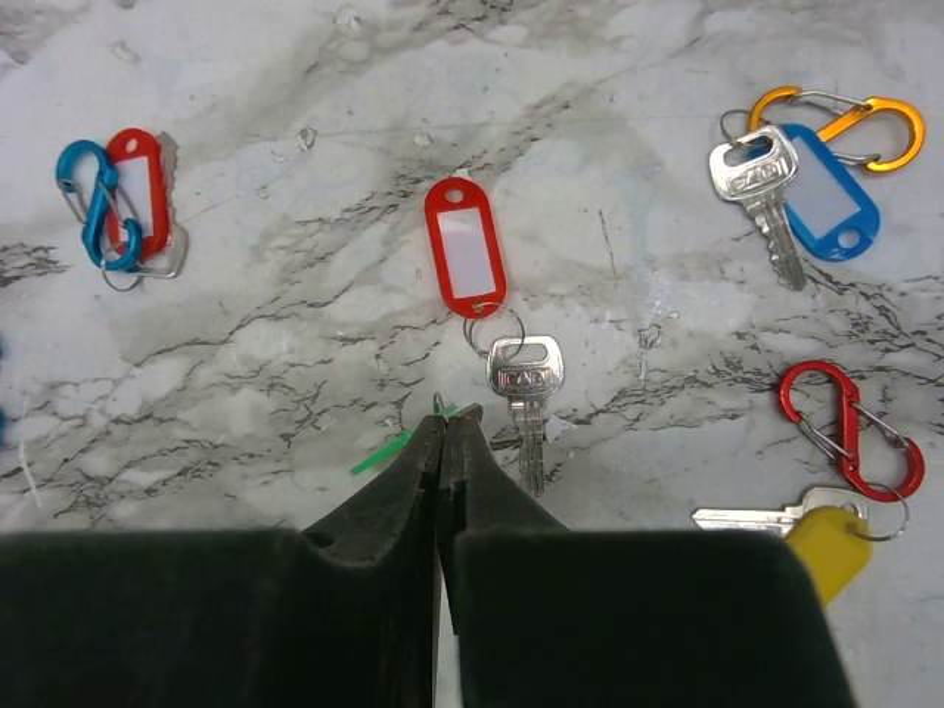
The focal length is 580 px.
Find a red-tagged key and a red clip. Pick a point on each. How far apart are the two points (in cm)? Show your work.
Red-tagged key: pixel (469, 272), depth ≈ 19.4 cm
Red clip: pixel (844, 450), depth ≈ 17.5 cm
Difference across the image ≈ 12.8 cm
Depth difference = 19.4 - 17.5 = 1.9 cm
Distance = sqrt(difference across the image^2 + depth difference^2) = sqrt(12.8^2 + 1.9^2) = 12.9 cm
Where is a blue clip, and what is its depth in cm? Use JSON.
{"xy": [106, 180], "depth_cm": 20.5}
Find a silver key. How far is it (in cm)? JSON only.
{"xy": [755, 183], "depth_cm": 18.5}
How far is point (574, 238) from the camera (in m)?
0.19
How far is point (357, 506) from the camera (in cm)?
8.8
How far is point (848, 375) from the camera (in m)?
0.18
